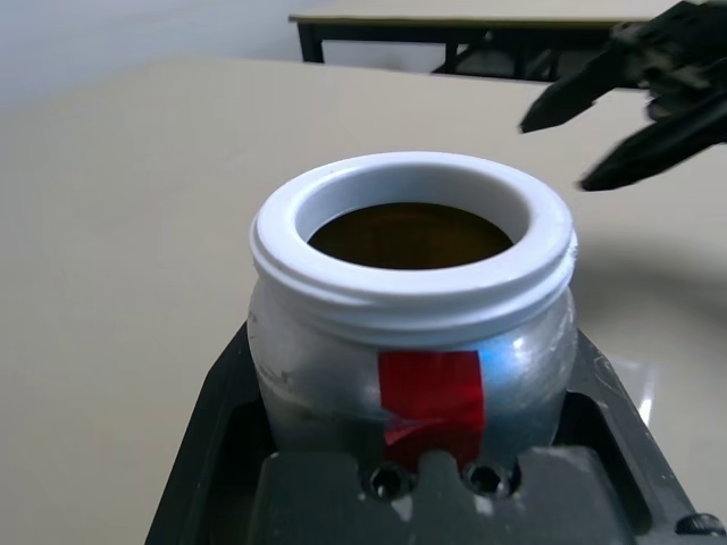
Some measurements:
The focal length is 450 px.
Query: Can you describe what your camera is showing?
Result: Up close there is an open, silvery container with a white rim and a red patch at a black gripper, with a pale surface behind it, dark pointed finger-like parts at the upper right, and a table in the background.
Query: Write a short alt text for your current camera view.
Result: A silvery container with a thick white rim and a red patch sits at a black gripper above a pale surface.
Query: Tell me how far it is between the spot at (675, 82) and the spot at (560, 93). [mm] No need to be exact.
Result: 66
Query: How far is the spot at (634, 429) to the bottle @ (411, 329) in mm? No need to be exact.
Result: 41
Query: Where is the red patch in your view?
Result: It is on the side of the silvery container, below its white rim.
